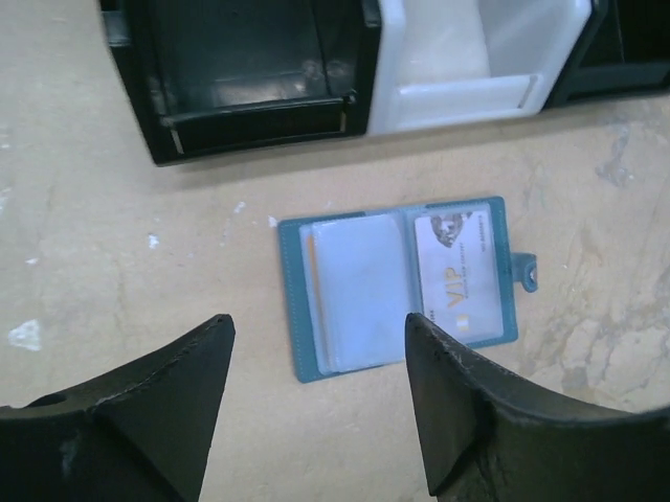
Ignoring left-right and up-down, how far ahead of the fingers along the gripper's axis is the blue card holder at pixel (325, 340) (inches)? About 2 in.
